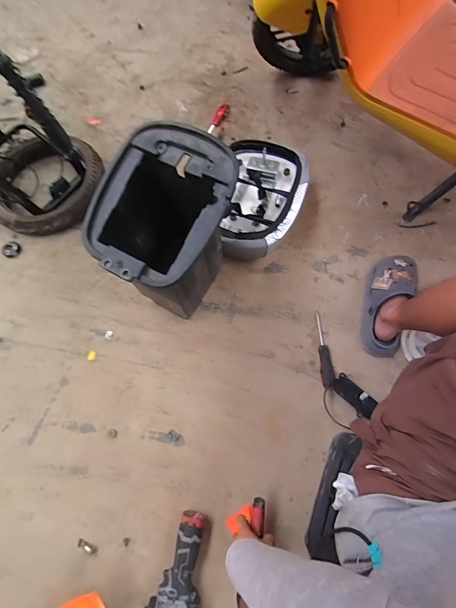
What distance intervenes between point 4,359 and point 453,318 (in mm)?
1021

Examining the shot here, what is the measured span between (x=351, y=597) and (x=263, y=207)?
2.699ft

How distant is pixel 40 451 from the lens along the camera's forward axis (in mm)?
742

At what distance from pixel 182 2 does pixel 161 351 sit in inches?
58.60

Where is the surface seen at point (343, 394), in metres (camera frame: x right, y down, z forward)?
(0.274, 0.216, 0.727)

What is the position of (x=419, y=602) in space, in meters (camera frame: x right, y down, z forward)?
(0.179, 0.280, 0.283)

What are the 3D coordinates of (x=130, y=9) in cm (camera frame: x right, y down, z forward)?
(-41.0, -122.9, 129.9)

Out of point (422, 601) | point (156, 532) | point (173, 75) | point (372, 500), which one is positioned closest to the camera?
point (422, 601)

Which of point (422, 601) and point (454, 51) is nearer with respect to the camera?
point (422, 601)

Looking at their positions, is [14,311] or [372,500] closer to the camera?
[372,500]

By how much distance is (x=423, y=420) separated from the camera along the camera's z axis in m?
0.39

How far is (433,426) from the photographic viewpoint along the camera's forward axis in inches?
14.80

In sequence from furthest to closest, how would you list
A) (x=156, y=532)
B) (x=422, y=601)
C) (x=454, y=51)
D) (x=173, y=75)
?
(x=173, y=75) > (x=454, y=51) > (x=156, y=532) > (x=422, y=601)

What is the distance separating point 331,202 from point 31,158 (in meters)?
0.97

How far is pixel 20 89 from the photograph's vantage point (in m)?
0.75

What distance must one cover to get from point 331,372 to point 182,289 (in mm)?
410

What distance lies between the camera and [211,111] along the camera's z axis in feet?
3.58

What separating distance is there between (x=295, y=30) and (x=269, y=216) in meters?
0.53

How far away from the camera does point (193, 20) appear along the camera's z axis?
127.2cm

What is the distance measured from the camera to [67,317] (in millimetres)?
853

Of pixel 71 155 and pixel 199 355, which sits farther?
pixel 71 155

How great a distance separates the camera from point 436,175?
36.87 inches

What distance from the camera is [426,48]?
76.2cm
